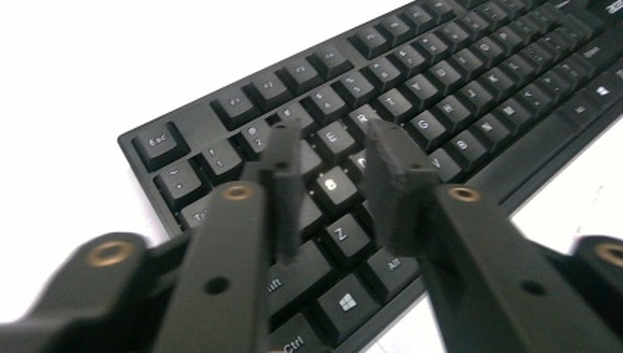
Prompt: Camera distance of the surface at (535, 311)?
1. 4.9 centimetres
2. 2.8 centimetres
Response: 1.

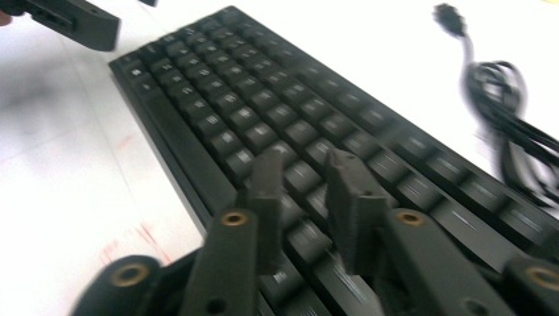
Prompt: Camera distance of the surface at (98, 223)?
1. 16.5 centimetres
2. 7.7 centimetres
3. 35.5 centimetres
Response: 1.

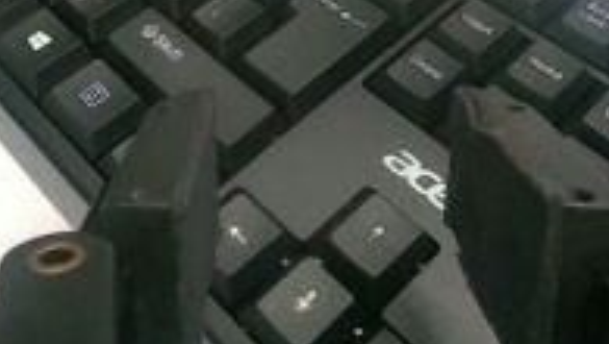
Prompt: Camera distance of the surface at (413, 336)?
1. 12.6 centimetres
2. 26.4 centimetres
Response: 1.

